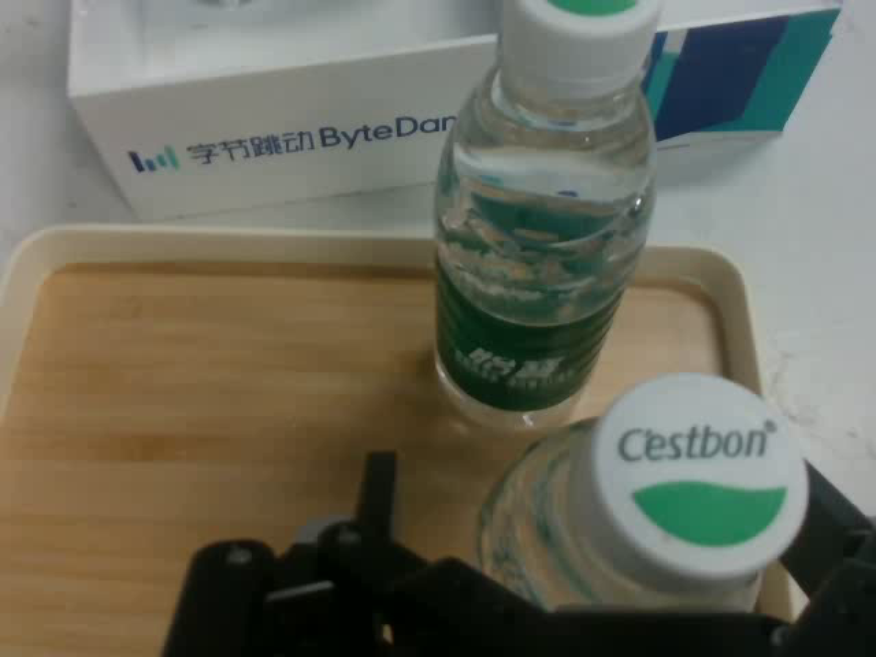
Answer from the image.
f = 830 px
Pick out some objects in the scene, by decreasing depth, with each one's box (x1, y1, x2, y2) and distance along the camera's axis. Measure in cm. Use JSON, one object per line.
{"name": "wooden tray", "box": [0, 227, 760, 657], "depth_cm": 33.1}
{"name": "white cardboard box", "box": [68, 0, 839, 219], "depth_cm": 31.6}

